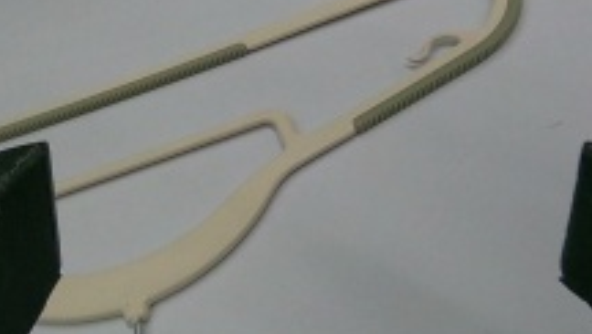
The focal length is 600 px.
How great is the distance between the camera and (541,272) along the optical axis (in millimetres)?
194

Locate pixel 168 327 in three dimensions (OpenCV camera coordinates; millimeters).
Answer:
(-43, 53, 200)

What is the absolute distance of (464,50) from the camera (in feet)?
0.849

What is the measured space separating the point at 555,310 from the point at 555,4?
15.3 cm

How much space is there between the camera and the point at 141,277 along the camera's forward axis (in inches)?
8.31

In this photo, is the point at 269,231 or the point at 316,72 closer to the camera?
the point at 269,231

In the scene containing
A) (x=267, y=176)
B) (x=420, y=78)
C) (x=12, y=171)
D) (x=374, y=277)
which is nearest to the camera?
(x=12, y=171)

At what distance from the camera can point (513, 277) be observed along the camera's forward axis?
0.637ft

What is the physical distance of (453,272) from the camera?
0.198 meters

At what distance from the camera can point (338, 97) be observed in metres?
0.257

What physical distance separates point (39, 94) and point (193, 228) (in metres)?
0.127

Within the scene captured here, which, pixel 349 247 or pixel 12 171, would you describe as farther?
pixel 349 247

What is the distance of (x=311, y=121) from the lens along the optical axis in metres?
0.250

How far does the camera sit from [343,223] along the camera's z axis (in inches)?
8.50

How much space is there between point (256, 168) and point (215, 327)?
6.7 cm

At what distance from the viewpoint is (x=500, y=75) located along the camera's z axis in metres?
0.251

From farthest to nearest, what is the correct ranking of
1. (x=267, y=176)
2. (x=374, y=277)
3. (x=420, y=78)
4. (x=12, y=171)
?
(x=420, y=78), (x=267, y=176), (x=374, y=277), (x=12, y=171)

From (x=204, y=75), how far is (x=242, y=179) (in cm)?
7.0

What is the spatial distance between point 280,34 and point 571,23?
130mm

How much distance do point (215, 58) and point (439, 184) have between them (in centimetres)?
12.5

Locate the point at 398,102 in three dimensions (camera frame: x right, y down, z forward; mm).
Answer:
(41, -27, 245)

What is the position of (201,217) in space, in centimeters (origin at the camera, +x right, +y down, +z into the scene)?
(-3.6, 1.9, 22.7)

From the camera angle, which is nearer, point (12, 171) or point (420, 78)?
point (12, 171)
